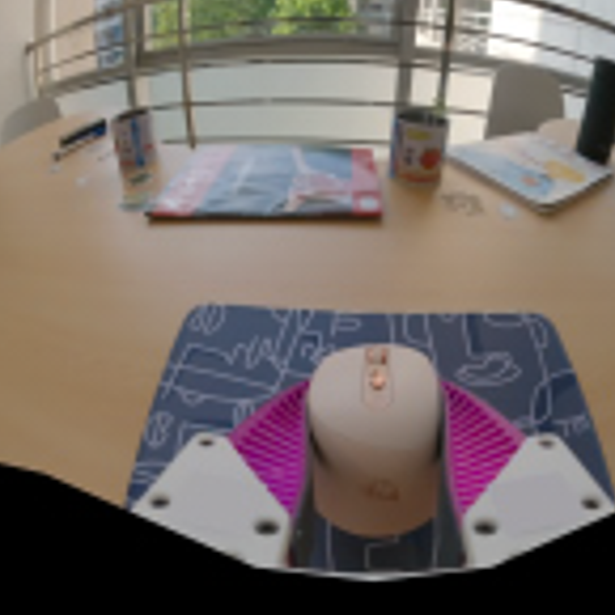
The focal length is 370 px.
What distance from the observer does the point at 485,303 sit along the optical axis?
0.971 ft

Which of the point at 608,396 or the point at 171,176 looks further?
the point at 171,176

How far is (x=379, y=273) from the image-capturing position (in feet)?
1.088

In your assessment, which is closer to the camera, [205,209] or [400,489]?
[400,489]

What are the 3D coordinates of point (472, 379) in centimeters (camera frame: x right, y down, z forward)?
(11.5, 5.5, 24.4)

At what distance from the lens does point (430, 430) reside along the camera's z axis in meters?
0.114

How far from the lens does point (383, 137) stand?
5.730 feet

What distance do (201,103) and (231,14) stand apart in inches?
19.92

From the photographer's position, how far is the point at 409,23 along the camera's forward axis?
1272mm

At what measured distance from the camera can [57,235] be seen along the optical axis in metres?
0.409

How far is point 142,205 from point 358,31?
1.567 m

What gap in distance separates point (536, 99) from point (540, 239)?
3.763 ft

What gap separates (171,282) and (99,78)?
227.7 centimetres

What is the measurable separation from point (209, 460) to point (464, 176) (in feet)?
1.623

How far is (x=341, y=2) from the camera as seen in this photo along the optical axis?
4.242 ft

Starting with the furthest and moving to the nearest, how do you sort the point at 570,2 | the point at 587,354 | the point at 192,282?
the point at 570,2, the point at 192,282, the point at 587,354

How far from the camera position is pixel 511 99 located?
3.460 ft

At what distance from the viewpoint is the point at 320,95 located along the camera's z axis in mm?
1627

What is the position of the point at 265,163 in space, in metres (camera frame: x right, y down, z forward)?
(-0.065, -0.200, 0.497)

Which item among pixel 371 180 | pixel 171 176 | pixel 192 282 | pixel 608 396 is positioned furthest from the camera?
pixel 171 176

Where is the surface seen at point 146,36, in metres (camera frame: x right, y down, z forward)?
(-1.017, -1.444, 1.531)

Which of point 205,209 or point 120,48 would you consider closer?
point 205,209

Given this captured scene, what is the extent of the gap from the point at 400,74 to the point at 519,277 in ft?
5.267
